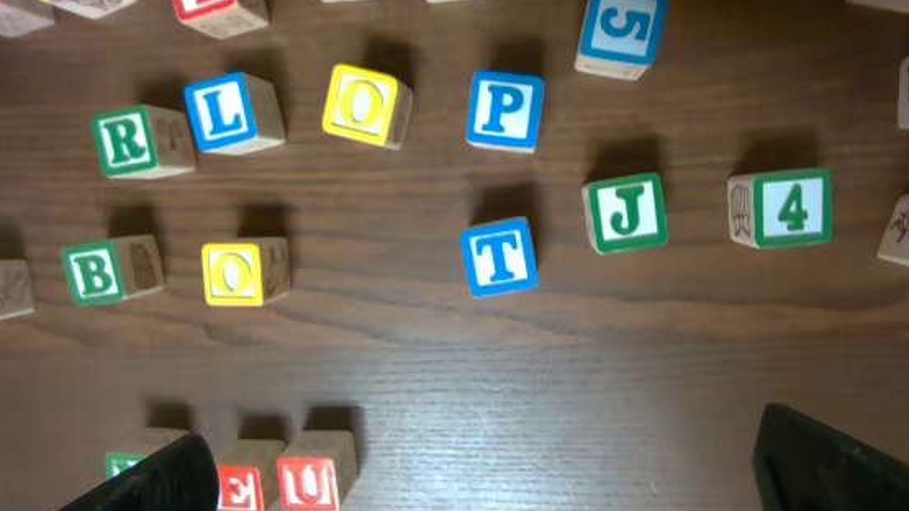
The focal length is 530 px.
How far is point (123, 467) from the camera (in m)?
0.277
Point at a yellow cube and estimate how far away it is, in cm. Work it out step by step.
Position in the image: (246, 266)
Edges: (243, 239), (249, 304)
Span in the image = sqrt((249 - 243)^2 + (304 - 239)^2) = 65 px
Real span: about 3.1 cm
Distance = focal length * real span / span in the image = 530 * 3.1 / 65 = 25.3 cm
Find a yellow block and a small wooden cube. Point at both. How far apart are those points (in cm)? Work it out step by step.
Yellow block: pixel (366, 89), depth: about 23.0 cm
Small wooden cube: pixel (318, 457), depth: about 26.3 cm
Offset in the image plane: about 17.4 cm
Depth offset = 26.3 - 23.0 = 3.3 cm
Straight-line distance = sqrt(offset in the image plane^2 + depth offset^2) = sqrt(17.4^2 + 3.3^2) = 17.7 cm
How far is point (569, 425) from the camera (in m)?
0.273
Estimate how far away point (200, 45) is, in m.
0.267
